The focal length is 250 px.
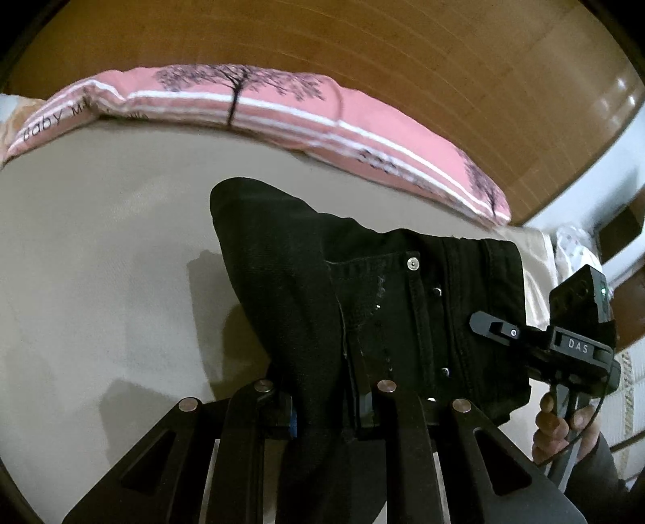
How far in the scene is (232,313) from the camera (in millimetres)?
197

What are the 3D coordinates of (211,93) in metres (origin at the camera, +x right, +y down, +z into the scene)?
(-0.142, -0.225, 0.229)

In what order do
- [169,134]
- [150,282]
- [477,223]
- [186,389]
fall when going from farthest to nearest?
1. [477,223]
2. [169,134]
3. [150,282]
4. [186,389]

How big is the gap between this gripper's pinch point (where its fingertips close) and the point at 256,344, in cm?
8.8

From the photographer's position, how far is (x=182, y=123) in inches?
10.23

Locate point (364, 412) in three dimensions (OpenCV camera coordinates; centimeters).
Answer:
(1.4, 4.9, 7.6)

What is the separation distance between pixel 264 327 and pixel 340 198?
261mm

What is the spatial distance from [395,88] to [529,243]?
2.601ft

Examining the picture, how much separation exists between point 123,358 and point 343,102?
1.284 feet

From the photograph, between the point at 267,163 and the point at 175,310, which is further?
the point at 267,163

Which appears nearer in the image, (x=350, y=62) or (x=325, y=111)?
(x=325, y=111)

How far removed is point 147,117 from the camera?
22.2cm

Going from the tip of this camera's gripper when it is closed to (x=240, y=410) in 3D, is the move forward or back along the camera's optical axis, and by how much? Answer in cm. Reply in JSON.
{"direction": "back", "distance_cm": 6.4}

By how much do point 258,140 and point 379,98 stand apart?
11.57 inches

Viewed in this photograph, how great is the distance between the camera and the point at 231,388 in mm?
168

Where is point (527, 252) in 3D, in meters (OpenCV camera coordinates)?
(0.786, -0.074, 0.719)

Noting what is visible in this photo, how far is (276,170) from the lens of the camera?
11.81 inches

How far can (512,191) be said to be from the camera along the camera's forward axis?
2.021ft

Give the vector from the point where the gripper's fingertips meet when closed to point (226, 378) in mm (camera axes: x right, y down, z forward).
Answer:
(-75, 48, 39)

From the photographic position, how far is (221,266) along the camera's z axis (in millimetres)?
211

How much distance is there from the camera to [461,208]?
474mm

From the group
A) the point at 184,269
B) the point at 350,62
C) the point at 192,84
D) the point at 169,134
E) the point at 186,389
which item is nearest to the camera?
the point at 186,389

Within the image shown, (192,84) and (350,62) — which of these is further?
(350,62)

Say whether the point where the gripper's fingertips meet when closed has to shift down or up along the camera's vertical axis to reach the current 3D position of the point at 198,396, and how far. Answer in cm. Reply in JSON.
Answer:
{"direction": "down", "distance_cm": 5.9}

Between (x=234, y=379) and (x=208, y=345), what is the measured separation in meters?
0.034

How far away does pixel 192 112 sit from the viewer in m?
0.240

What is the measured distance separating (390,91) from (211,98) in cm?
36.2
